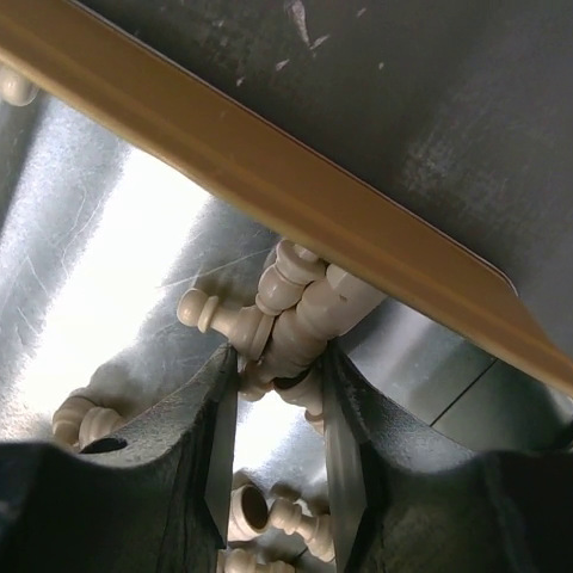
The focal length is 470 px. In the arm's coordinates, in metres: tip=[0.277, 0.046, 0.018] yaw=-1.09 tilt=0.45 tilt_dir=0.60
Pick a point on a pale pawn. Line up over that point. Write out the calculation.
Pale pawn: at (245, 327)
Where the gripper would land: (283, 353)
Offset right in the image ~ -0.010 m
Offset up in the image ~ 0.013 m
Image right, in the arm's axes = (cos(yaw), sin(yaw)) = (cos(-1.09), sin(-1.09)) = (0.462, -0.887)
Image up, in the arm's axes = (-sin(yaw), cos(yaw)) = (0.887, 0.462)
Move = offset right * image right + offset up * image up = -0.010 * (0.462, -0.887) + 0.013 * (0.887, 0.462) = (0.007, 0.015) m
New position = tip + move = (0.277, 0.046) + (0.007, 0.015) = (0.284, 0.061) m
Distance to move = sqrt(0.007**2 + 0.015**2) = 0.017 m
Lined up to begin with (within 0.02 m)? 0.017 < 0.02, so yes
